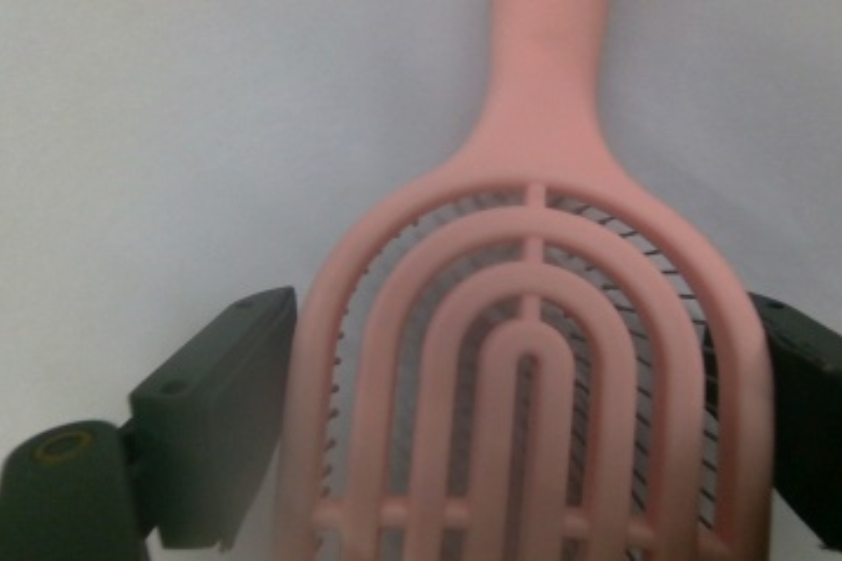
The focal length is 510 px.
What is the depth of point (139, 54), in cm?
12.2
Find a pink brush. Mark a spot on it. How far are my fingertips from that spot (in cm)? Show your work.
Where the fingertips would meet: pixel (493, 309), depth ~ 11.2 cm
Pink brush: pixel (606, 501), depth ~ 6.6 cm
Ahead = object depth - fingertip depth = 6.6 - 11.2 = -4.6 cm
Right of the fingertips ~ 1.1 cm
Down from the fingertips ~ 2.3 cm
Straight-line distance = sqrt(ahead**2 + right**2 + down**2) = sqrt((-4.6)**2 + 1.1**2 + 2.3**2) = 5.3 cm
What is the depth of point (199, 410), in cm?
6.3
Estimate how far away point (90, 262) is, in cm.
12.3
